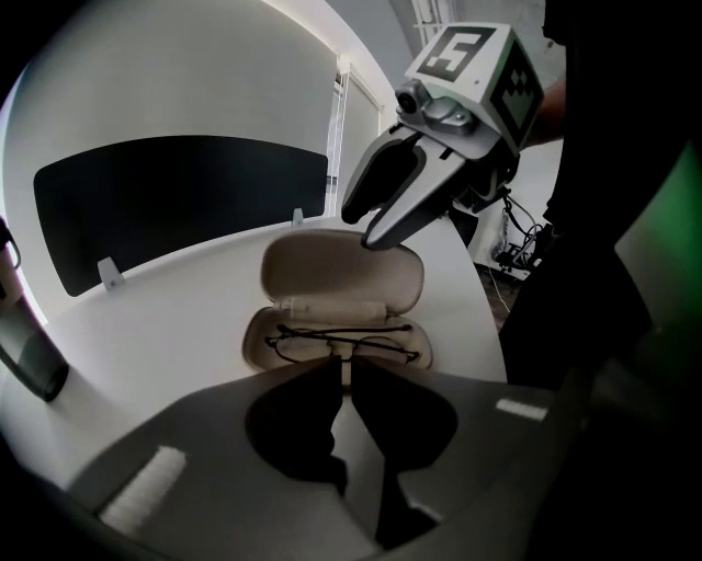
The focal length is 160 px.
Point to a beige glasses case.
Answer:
[341, 279]

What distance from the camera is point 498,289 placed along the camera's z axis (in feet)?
6.371

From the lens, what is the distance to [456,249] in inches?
22.47

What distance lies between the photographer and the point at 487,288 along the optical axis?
6.374ft

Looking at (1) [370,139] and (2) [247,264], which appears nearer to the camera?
(2) [247,264]

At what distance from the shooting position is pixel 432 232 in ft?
2.523

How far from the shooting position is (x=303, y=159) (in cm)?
45.4

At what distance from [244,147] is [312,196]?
0.288 meters

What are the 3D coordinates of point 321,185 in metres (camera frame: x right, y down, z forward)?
(-0.100, -0.355, 0.576)

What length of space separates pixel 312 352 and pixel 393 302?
3.62 inches

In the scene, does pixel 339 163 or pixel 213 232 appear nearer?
pixel 213 232

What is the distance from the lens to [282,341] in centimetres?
15.0

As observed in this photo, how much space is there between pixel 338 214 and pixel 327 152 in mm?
413

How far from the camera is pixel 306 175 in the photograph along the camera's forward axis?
1.621 ft

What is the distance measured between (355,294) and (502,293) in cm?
282.0

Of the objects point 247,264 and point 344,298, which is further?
point 247,264

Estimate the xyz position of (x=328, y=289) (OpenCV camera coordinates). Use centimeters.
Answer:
(-1.9, 1.1, 16.0)

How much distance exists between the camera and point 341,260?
5.91 inches
